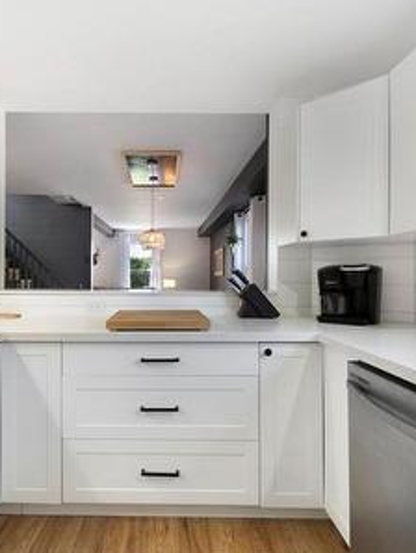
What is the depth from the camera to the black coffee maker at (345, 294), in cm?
197.3
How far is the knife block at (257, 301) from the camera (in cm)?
218.8
